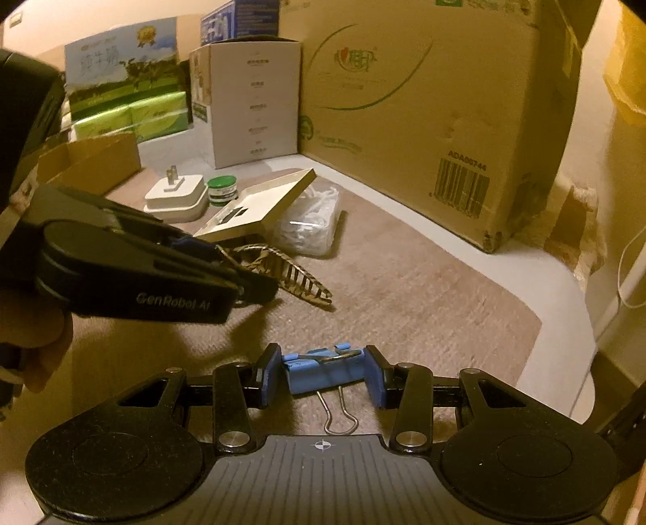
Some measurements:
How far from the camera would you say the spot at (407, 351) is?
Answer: 0.173 m
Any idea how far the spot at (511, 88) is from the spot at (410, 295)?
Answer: 0.188 m
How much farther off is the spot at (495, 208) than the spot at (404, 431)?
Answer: 0.171 m
